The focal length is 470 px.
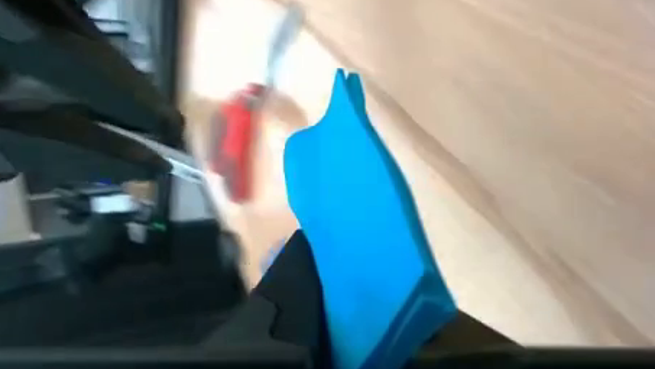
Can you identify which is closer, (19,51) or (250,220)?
(19,51)

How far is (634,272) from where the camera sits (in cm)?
12.9

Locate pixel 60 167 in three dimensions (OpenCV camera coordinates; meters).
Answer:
(-0.069, -0.004, 0.113)

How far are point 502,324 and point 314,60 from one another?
15.8 centimetres

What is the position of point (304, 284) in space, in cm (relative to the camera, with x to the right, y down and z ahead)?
(-0.4, 1.6, 7.6)

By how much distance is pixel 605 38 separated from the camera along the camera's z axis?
0.126m

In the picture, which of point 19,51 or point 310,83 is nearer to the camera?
point 19,51

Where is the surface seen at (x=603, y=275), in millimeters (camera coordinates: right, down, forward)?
(74, 24, 135)

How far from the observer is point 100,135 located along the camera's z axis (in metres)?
0.116

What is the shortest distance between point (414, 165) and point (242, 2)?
20.9 cm

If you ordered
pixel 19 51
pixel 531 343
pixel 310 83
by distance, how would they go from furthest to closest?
1. pixel 310 83
2. pixel 531 343
3. pixel 19 51

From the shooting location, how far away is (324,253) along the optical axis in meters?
0.079

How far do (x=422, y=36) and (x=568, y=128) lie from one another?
6.6cm

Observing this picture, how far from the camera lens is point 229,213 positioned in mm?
430

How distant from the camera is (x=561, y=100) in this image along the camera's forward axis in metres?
0.138

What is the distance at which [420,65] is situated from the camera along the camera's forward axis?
183mm

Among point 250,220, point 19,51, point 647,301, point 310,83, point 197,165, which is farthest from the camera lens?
point 197,165

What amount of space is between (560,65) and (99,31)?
0.428ft

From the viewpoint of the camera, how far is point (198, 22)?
1.437 ft

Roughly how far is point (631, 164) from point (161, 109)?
118mm

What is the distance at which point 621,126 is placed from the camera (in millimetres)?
126

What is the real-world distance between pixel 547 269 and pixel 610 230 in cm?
2.4

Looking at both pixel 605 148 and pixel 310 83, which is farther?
pixel 310 83
